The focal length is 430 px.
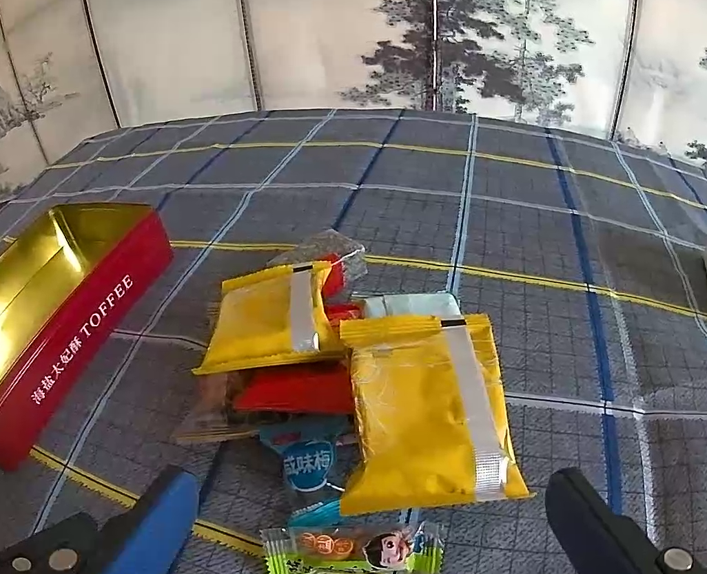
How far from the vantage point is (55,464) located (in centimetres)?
20.1

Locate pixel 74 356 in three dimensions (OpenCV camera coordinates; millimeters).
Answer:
(-197, 42, 249)

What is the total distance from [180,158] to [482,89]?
74.6cm

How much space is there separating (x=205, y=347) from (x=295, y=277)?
7.8 centimetres

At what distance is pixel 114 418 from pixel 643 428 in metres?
0.322

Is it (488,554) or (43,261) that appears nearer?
(488,554)

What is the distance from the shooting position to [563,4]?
0.741 meters

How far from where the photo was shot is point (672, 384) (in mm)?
211

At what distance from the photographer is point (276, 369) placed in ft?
0.654

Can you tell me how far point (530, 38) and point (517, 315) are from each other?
0.886 m

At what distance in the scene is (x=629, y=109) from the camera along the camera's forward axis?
0.875 metres

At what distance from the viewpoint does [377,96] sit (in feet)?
3.334

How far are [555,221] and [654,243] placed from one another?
0.344ft

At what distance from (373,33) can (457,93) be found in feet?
0.835

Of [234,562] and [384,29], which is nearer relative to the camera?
[234,562]

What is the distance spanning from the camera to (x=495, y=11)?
31.19 inches

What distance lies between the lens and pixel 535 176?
0.420 meters

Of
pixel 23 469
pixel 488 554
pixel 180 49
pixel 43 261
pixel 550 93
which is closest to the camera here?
pixel 488 554

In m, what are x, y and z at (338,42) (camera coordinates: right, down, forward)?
(-0.042, -0.621, 0.940)

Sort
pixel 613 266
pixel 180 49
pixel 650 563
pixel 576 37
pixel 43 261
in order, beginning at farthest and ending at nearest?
pixel 180 49, pixel 576 37, pixel 43 261, pixel 613 266, pixel 650 563

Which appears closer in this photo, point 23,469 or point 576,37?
point 23,469

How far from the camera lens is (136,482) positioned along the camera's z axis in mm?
193

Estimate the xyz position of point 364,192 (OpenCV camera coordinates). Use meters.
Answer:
(0.010, -0.092, 0.401)
